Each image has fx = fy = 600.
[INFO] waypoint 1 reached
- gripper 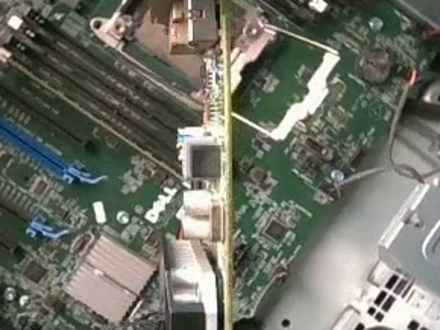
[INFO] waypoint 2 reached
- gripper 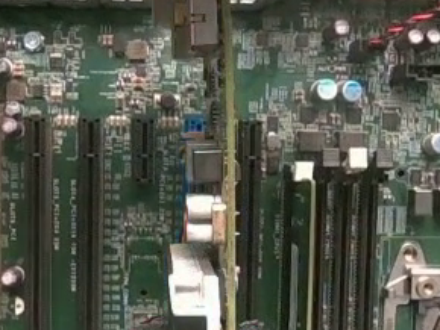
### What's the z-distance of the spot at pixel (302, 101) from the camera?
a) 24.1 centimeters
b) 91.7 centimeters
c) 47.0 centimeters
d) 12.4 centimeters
a)

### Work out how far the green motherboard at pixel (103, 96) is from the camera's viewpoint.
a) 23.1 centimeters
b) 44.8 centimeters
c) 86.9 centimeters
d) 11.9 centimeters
a)

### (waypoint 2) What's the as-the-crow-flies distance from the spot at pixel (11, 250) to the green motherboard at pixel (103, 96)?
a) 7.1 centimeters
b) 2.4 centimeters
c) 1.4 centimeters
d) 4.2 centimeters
a)

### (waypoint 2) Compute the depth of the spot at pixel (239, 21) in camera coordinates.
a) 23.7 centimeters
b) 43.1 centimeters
a)

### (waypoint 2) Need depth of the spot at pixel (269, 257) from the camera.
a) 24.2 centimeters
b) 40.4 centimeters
a)

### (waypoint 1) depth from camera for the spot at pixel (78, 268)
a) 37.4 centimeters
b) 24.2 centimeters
a)

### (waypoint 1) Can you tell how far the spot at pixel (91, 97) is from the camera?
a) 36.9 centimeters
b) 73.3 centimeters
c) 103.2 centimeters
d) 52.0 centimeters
a)

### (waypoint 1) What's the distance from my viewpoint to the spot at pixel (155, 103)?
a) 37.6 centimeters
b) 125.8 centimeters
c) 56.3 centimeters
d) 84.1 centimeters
a)

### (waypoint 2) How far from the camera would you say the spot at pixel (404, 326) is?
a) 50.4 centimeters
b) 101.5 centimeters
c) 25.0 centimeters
c)

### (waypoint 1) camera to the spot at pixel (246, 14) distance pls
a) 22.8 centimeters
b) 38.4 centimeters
b)

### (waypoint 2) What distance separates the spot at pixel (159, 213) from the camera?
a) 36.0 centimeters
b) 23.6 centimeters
b)

